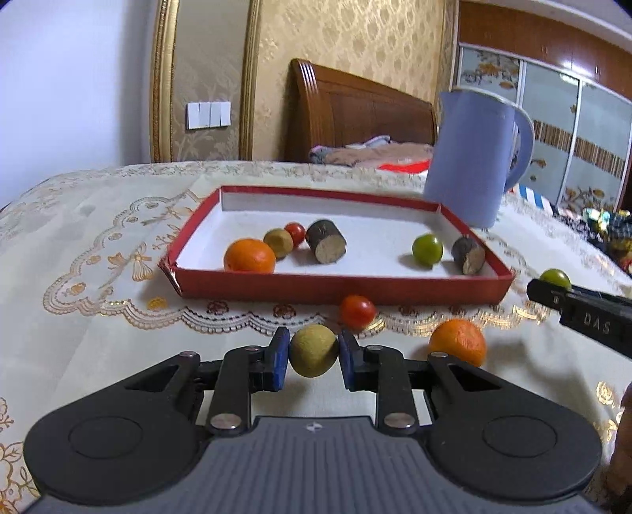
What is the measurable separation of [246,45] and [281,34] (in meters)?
0.240

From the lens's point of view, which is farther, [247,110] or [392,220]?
[247,110]

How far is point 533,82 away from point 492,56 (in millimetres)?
605

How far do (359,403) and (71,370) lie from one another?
19.8cm

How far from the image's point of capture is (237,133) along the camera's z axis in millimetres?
1017

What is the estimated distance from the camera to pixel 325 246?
0.932 ft

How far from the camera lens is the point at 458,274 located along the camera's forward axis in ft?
0.992

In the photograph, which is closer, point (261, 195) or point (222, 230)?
point (222, 230)

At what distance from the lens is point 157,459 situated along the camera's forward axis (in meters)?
0.043

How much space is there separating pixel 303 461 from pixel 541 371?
0.246 metres

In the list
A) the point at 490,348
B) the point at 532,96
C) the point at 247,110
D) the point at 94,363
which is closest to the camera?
the point at 94,363

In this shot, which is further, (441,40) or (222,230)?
(441,40)

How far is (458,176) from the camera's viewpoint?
436mm

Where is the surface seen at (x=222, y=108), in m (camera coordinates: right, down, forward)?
(-0.321, -0.547, 0.914)

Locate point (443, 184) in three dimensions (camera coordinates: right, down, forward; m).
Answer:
(0.223, -0.135, 0.460)

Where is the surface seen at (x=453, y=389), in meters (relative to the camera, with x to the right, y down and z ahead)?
(0.038, 0.035, 0.069)

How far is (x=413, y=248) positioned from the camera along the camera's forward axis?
0.309 meters

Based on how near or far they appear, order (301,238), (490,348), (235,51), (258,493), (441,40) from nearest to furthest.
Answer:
1. (258,493)
2. (490,348)
3. (301,238)
4. (235,51)
5. (441,40)

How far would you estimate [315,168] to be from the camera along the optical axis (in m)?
0.640

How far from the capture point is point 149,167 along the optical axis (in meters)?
0.584

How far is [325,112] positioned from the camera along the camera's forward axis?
1.239m

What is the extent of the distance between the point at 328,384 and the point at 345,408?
2.1cm

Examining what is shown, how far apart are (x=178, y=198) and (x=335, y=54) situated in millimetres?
1344
